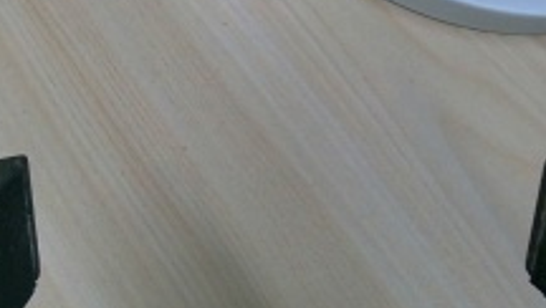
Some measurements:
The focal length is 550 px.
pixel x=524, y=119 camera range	195 millimeters
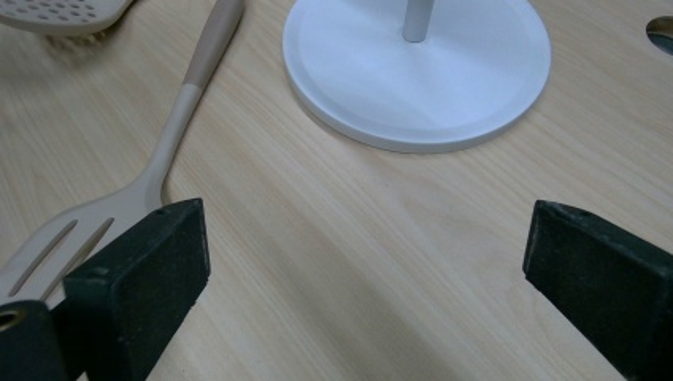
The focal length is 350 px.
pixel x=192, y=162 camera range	239 millimeters
